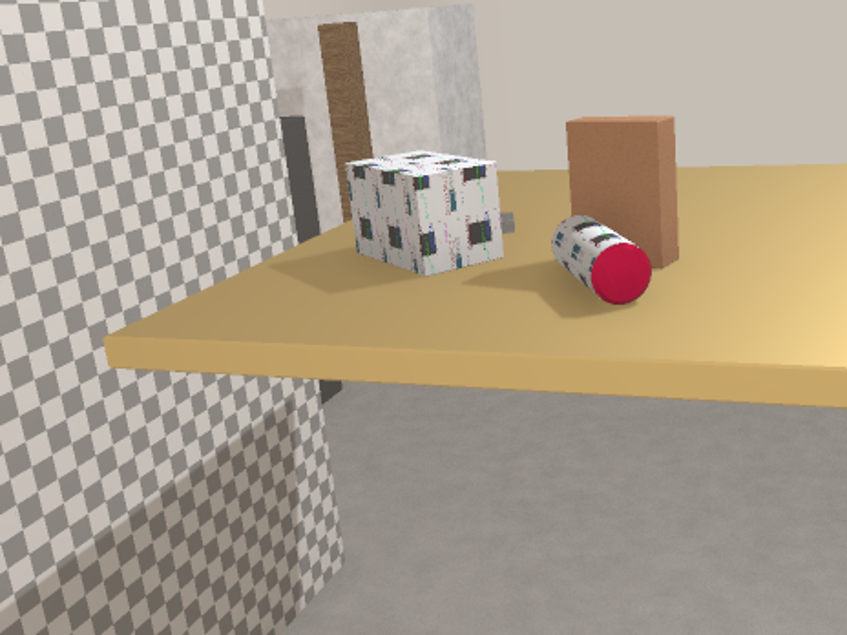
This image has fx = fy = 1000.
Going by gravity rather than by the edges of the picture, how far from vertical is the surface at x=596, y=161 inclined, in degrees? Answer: 0°.
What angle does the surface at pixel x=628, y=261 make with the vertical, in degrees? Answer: 0°.
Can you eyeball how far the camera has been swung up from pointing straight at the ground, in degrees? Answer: 73°.
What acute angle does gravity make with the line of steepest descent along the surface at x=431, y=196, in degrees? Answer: 0°.
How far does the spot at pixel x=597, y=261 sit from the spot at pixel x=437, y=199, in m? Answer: 0.214 meters.
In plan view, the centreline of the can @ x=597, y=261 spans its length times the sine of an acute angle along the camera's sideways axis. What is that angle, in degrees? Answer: 6°.
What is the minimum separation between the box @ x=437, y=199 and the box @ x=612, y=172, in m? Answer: 0.080 meters.
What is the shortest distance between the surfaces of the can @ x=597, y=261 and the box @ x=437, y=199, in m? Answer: 0.087 meters.
